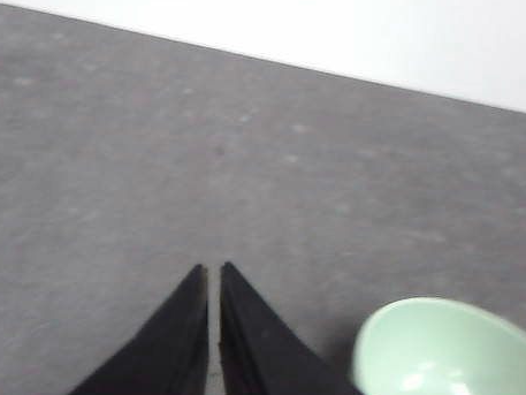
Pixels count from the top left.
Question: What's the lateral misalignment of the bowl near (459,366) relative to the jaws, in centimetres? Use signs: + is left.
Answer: -14.9

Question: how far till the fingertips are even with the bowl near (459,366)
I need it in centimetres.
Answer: 15.0

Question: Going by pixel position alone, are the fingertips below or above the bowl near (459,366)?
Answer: above

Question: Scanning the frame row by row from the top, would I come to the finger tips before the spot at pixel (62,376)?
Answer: yes

